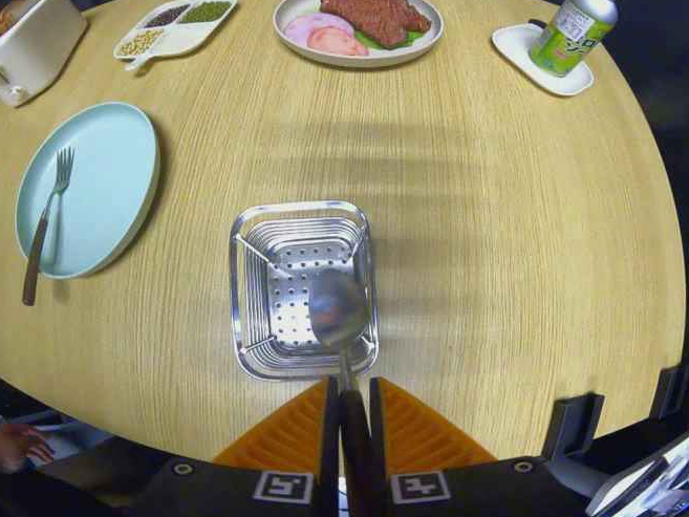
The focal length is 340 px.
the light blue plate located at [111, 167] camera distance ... 29 centimetres
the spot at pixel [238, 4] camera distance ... 35 centimetres
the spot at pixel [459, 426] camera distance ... 26 centimetres
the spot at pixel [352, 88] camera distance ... 31 centimetres
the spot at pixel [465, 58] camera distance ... 32 centimetres
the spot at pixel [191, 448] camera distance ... 26 centimetres
